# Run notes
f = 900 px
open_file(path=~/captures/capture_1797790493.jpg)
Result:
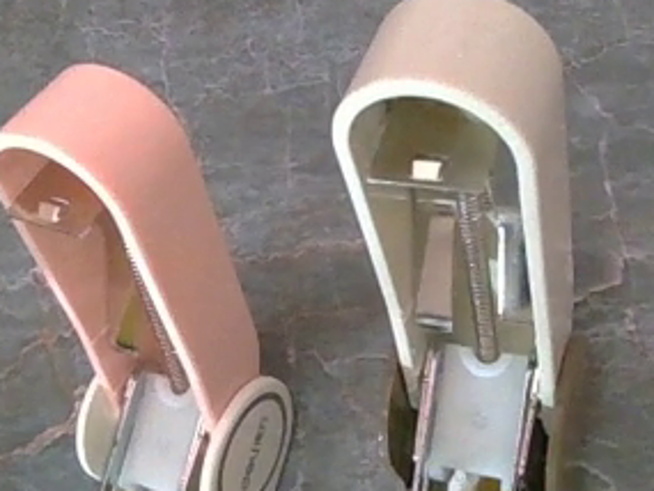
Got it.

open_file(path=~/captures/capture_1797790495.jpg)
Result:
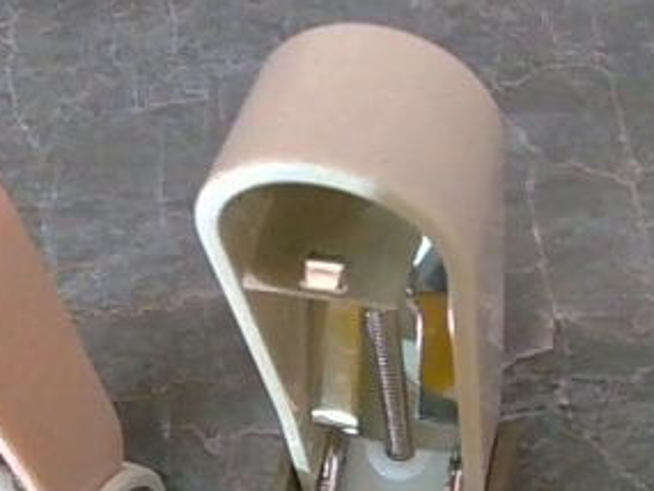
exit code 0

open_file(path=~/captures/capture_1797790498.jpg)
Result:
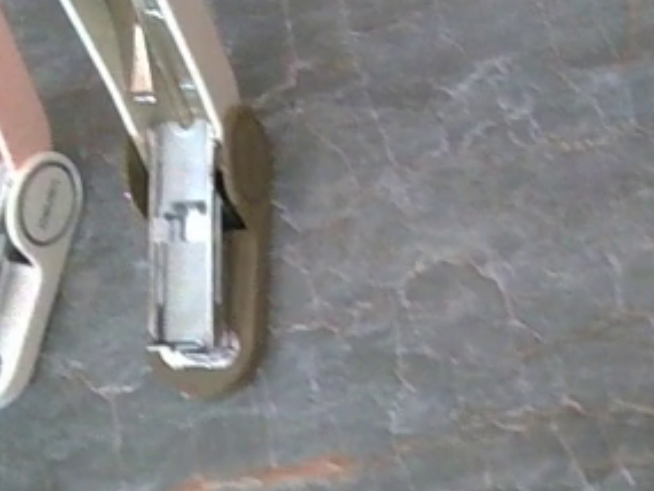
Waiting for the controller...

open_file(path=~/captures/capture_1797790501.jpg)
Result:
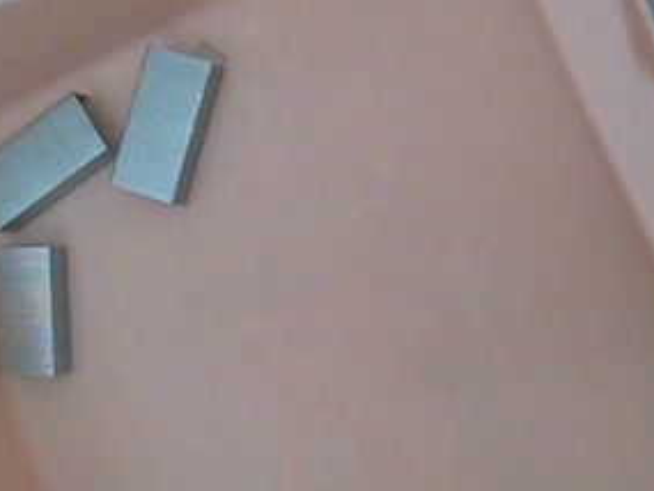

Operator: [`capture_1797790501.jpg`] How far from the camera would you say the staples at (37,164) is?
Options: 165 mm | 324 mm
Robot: 165 mm
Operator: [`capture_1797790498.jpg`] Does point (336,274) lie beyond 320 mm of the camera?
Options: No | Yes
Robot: No
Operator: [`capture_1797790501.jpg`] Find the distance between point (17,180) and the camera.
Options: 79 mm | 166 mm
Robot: 166 mm
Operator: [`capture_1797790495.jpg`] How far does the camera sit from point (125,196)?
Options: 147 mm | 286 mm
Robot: 147 mm
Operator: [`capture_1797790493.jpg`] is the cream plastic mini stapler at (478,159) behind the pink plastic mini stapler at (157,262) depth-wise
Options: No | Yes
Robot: No
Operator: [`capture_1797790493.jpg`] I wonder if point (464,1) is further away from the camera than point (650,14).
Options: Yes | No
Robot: No
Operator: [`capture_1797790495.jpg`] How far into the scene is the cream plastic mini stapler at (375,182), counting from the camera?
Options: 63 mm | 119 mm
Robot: 63 mm
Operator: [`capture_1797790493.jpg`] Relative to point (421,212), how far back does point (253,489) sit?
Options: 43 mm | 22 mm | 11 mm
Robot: 43 mm
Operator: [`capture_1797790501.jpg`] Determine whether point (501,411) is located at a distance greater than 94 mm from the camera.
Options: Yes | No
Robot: Yes
